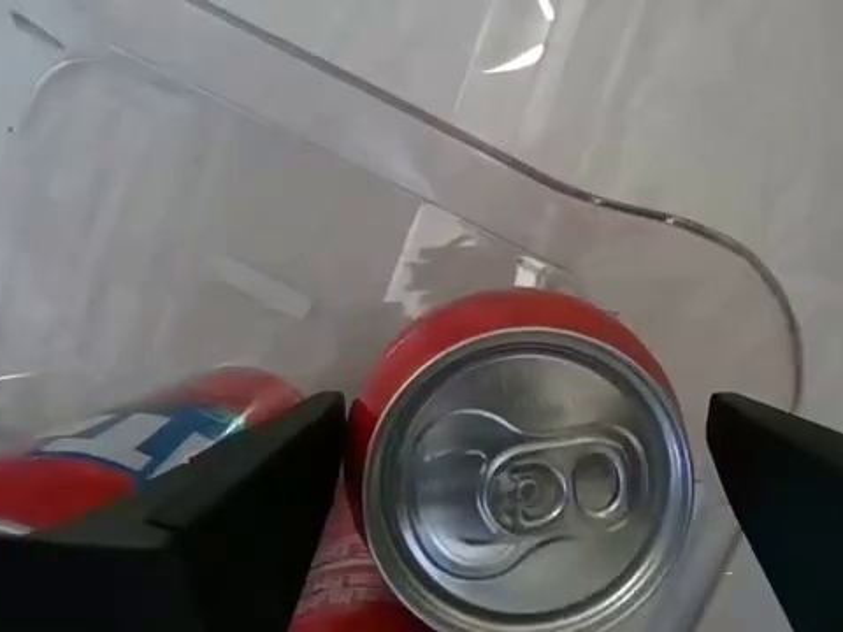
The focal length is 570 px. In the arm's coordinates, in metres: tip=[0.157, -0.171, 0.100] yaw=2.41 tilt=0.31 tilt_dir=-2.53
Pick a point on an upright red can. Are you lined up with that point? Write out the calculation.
Upright red can: at (522, 466)
Where the gripper would land: (536, 419)
Error right in the picture ≈ -0.005 m
Error up in the picture ≈ -0.005 m
Picture right, in the arm's axes = (cos(yaw), sin(yaw)) = (cos(2.41), sin(2.41)) = (-0.744, 0.668)
Picture up, in the arm's axes = (-sin(yaw), cos(yaw)) = (-0.668, -0.744)
Move = error right · picture right + error up · picture up = -0.005 · (-0.744, 0.668) + (-0.005) · (-0.668, -0.744) = (0.007, 0.000) m
Target = tip + move = (0.157, -0.171) + (0.007, 0.000) = (0.164, -0.171) m
Distance to move = √(0.007² + 0.000²) = 0.007 m
Lined up (within 0.02 m)? 0.007 < 0.02, so yes
